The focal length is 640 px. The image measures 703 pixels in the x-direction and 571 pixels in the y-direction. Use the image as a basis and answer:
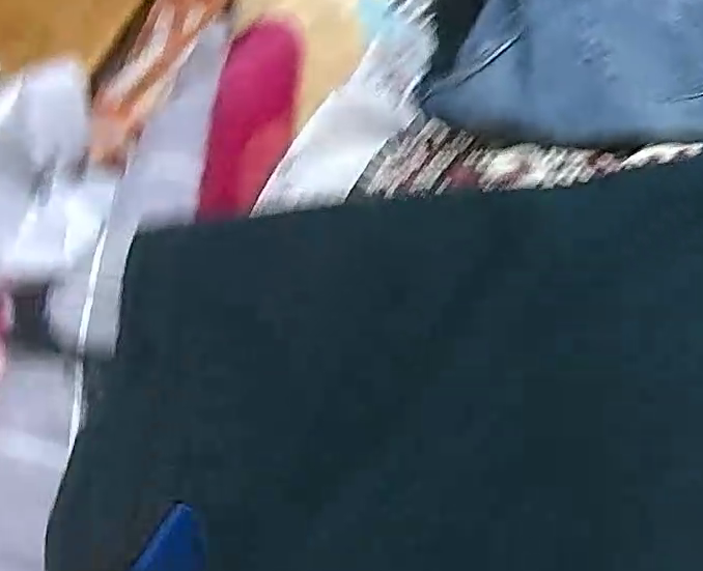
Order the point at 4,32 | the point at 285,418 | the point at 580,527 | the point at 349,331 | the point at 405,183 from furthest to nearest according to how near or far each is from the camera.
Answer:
the point at 4,32
the point at 405,183
the point at 349,331
the point at 285,418
the point at 580,527

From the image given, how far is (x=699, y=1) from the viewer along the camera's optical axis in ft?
1.374

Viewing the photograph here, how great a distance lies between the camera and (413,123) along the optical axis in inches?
13.79

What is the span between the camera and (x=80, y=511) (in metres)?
0.182

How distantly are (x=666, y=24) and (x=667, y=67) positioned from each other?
60mm

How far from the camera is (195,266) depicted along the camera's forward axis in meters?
0.242

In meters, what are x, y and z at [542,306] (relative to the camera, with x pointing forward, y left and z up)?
(0.222, -0.069, -0.007)

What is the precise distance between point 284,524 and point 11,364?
0.162 m

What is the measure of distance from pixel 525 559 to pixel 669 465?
5.6 cm

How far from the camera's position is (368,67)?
353mm

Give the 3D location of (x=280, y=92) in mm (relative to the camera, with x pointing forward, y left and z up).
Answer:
(331, 40, 103)

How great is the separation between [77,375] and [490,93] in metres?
0.265

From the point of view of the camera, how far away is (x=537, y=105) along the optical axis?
13.83 inches

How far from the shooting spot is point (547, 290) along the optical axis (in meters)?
0.226

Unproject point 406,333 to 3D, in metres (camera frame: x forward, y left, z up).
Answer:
(0.224, -0.019, -0.017)

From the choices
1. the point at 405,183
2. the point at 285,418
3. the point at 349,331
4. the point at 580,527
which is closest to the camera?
the point at 580,527

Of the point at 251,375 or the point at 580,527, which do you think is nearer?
the point at 580,527

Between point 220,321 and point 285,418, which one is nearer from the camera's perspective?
point 285,418

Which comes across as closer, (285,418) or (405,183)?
(285,418)

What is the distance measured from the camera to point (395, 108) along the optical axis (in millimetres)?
348

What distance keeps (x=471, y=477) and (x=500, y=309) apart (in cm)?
6.8

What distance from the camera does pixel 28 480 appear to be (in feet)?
0.776

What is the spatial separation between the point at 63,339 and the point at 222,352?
98 mm
